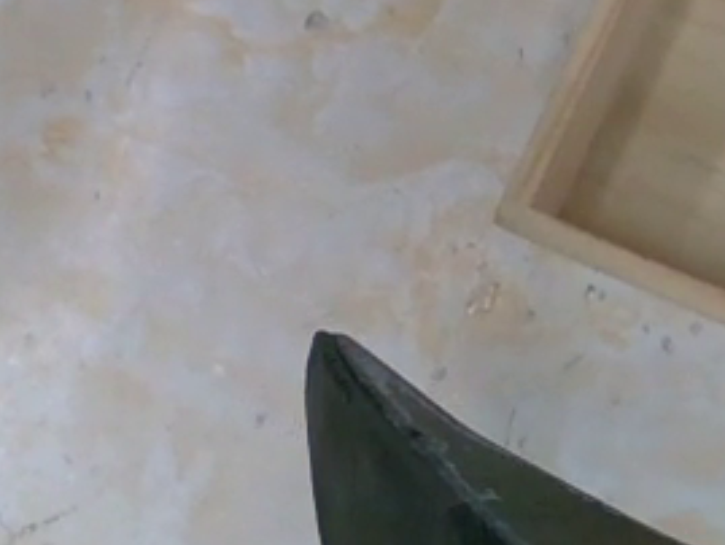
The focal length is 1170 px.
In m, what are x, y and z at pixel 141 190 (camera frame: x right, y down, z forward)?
(-0.065, -0.024, 0.337)

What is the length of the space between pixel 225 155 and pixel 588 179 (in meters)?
0.098

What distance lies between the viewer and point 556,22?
1.019 feet

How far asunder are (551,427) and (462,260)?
0.047 meters

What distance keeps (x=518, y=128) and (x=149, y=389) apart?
0.125m

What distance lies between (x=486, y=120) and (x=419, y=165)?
0.021 meters

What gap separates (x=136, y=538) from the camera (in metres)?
0.333

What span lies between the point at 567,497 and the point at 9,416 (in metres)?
0.275

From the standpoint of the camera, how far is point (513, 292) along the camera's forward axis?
310 mm

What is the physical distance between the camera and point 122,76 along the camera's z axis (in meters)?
0.340

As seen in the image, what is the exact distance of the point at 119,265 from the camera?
0.338m

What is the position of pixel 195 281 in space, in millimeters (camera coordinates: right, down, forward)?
(-48, 3, 332)

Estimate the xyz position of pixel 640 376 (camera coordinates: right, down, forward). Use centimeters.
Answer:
(6.5, 2.4, 30.3)

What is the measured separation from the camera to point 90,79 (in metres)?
0.343

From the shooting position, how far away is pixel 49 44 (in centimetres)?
34.7

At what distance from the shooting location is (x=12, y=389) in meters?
0.345

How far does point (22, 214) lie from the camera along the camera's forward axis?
1.137 feet

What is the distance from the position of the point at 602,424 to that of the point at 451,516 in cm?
21.7
